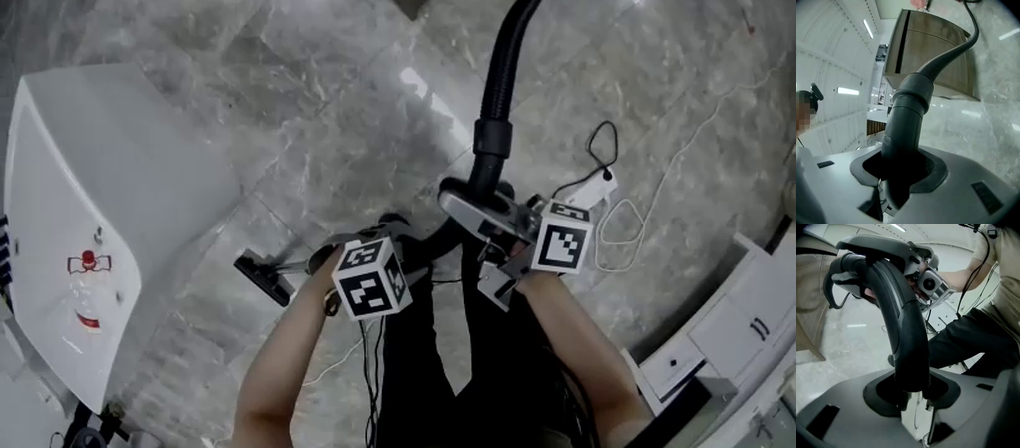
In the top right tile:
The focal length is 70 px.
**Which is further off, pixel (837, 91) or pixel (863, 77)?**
pixel (863, 77)

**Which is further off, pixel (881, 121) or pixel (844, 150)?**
pixel (881, 121)

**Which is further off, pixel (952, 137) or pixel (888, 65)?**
pixel (952, 137)

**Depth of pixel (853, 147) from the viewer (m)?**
roughly 2.49 m

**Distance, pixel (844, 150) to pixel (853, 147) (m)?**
roughly 0.51 m

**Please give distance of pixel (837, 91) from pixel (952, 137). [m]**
roughly 2.81 m

